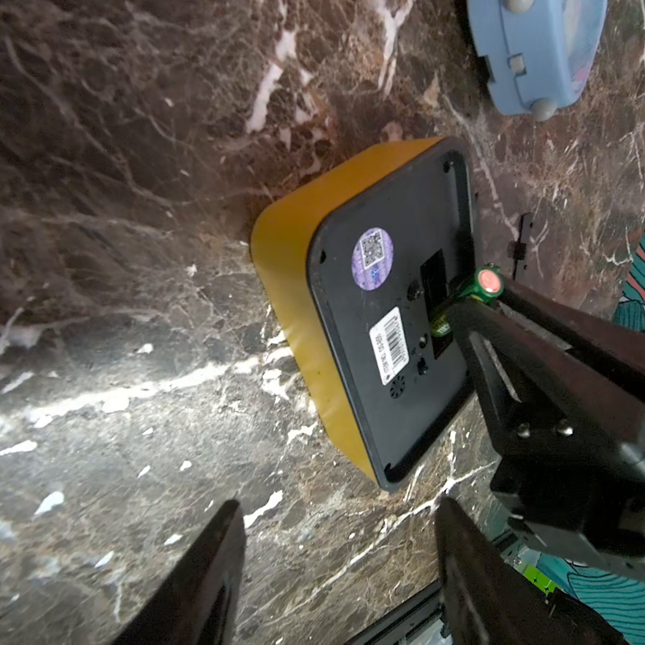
Reaching the blue alarm clock at 537,38 means the fingers travel 0.094 m to the right, 0.119 m up and 0.142 m forward.
